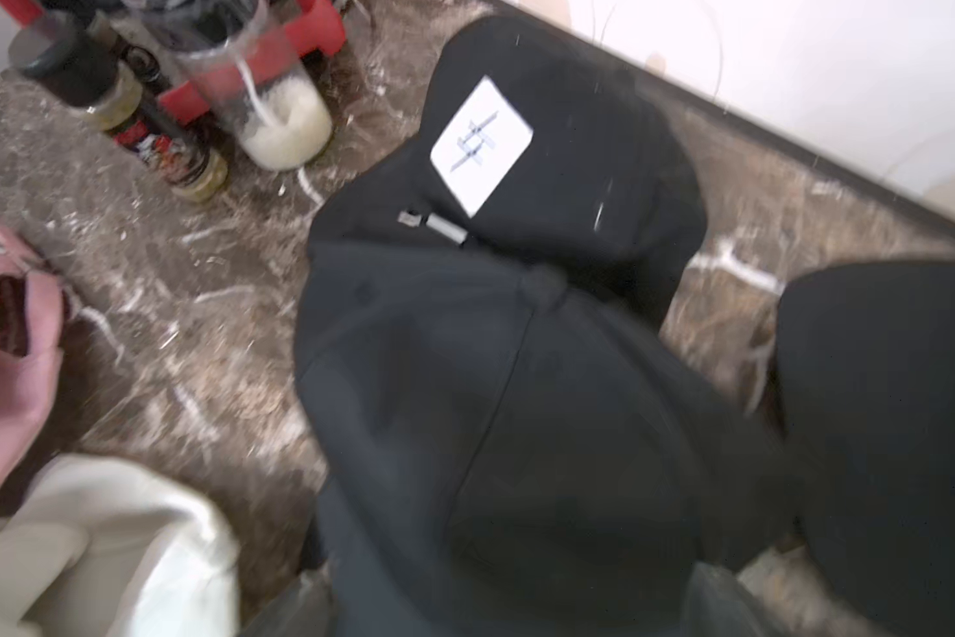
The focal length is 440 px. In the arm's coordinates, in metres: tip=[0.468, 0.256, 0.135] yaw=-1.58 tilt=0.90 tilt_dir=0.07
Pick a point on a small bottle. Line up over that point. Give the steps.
Small bottle: at (58, 57)
Spot straight below the gripper: (524, 585)
Gap right in the picture ≈ -0.239 m
Gap up in the picture ≈ 0.223 m
Picture right, in the arm's axes = (cos(yaw), sin(yaw)) = (cos(-1.58), sin(-1.58)) = (-0.009, -1.000)
Picture up, in the arm's axes = (-sin(yaw), cos(yaw)) = (1.000, -0.009)
Move = gap right × picture right + gap up × picture up = -0.239 × (-0.009, -1.000) + 0.223 × (1.000, -0.009) = (0.225, 0.237) m
Goal = tip + move = (0.468, 0.256) + (0.225, 0.237) = (0.693, 0.493) m
Distance to move = √(0.225² + 0.237²) = 0.327 m
Lined up to begin with (within 0.02 m)? 0.327 ≥ 0.02, so no
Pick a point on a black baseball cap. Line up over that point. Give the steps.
Black baseball cap: at (542, 465)
Spot straight below the gripper: (524, 585)
Gap right in the picture ≈ 0.006 m
Gap up in the picture ≈ 0.030 m
Picture right, in the arm's axes = (cos(yaw), sin(yaw)) = (cos(-1.58), sin(-1.58)) = (-0.009, -1.000)
Picture up, in the arm's axes = (-sin(yaw), cos(yaw)) = (1.000, -0.009)
Move = gap right × picture right + gap up × picture up = 0.006 × (-0.009, -1.000) + 0.030 × (1.000, -0.009) = (0.030, -0.006) m
Goal = tip + move = (0.468, 0.256) + (0.030, -0.006) = (0.498, 0.250) m
Distance to move = √(0.030² + (-0.006)²) = 0.031 m
Lined up to begin with (within 0.02 m)? 0.031 ≥ 0.02, so no
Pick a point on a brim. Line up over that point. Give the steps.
Brim: at (909, 521)
Spot straight below the gripper: (524, 585)
Gap right in the picture ≈ 0.151 m
Gap up in the picture ≈ 0.019 m
Picture right, in the arm's axes = (cos(yaw), sin(yaw)) = (cos(-1.58), sin(-1.58)) = (-0.009, -1.000)
Picture up, in the arm's axes = (-sin(yaw), cos(yaw)) = (1.000, -0.009)
Move = gap right × picture right + gap up × picture up = 0.151 × (-0.009, -1.000) + 0.019 × (1.000, -0.009) = (0.018, -0.151) m
Goal = tip + move = (0.468, 0.256) + (0.018, -0.151) = (0.486, 0.105) m
Distance to move = √(0.018² + (-0.151)²) = 0.152 m
Lined up to begin with (within 0.02 m)? 0.152 ≥ 0.02, so no
